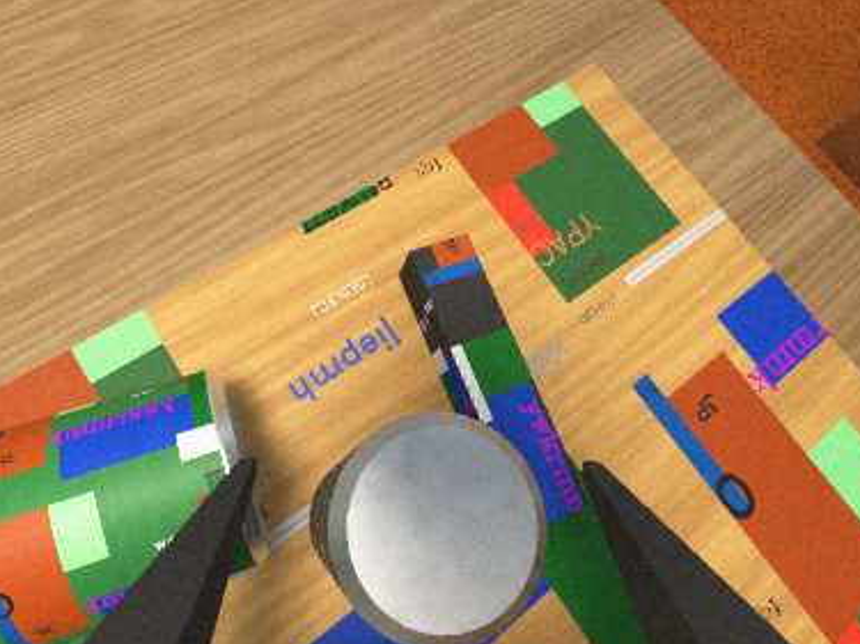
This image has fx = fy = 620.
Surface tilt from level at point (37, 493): 12°
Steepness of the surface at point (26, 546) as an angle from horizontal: 10°
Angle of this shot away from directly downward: 21°
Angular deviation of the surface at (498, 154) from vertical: 90°
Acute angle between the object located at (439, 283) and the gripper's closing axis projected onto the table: 68°
